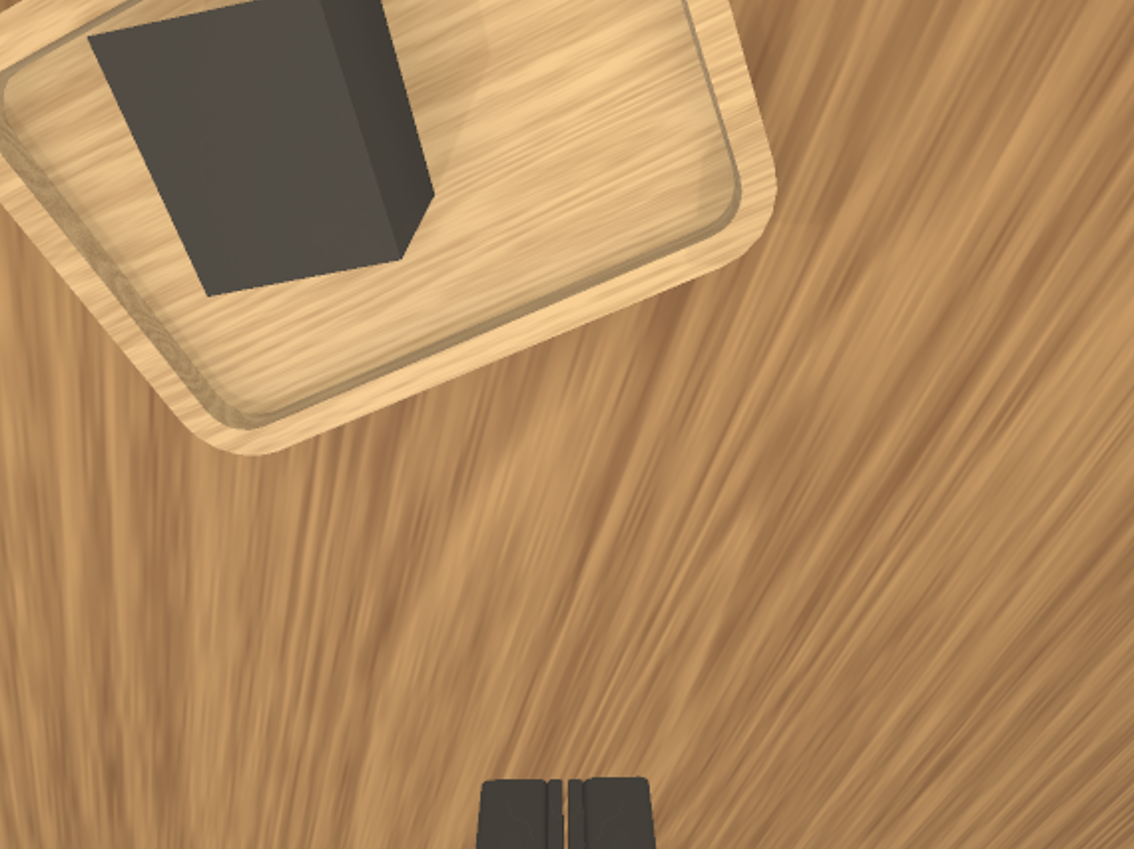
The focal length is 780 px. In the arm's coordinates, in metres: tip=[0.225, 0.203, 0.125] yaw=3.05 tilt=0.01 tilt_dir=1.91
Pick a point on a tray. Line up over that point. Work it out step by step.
Tray: pixel (515, 242)
Going straight down, the gripper lands at: (559, 423)
Gap right in the image ≈ -0.011 m
Gap up in the image ≈ 0.050 m
Image right, in the arm's axes = (cos(yaw), sin(yaw)) = (cos(3.05), sin(3.05)) = (-0.996, 0.091)
Image up, in the arm's axes = (-sin(yaw), cos(yaw)) = (-0.091, -0.996)
Move = gap right · image right + gap up · image up = -0.011 · (-0.996, 0.091) + 0.050 · (-0.091, -0.996) = (0.006, -0.051) m
Target = tip + move = (0.225, 0.203) + (0.006, -0.051) = (0.231, 0.152) m
Length of the move = √(0.006² + (-0.051)²) = 0.051 m
Lined up before moving (within 0.02 m)? 0.051 ≥ 0.02, so no
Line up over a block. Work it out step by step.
Block: pixel (276, 134)
Going straight down, the gripper lands at: (559, 423)
Gap right in the image ≈ -0.046 m
Gap up in the image ≈ 0.081 m
Image right, in the arm's axes = (cos(yaw), sin(yaw)) = (cos(3.05), sin(3.05)) = (-0.996, 0.091)
Image up, in the arm's axes = (-sin(yaw), cos(yaw)) = (-0.091, -0.996)
Move = gap right · image right + gap up · image up = -0.046 · (-0.996, 0.091) + 0.081 · (-0.091, -0.996) = (0.038, -0.085) m
Target = tip + move = (0.225, 0.203) + (0.038, -0.085) = (0.263, 0.118) m
Length of the move = √(0.038² + (-0.085)²) = 0.093 m
Lined up before moving (within 0.02 m)? 0.093 ≥ 0.02, so no
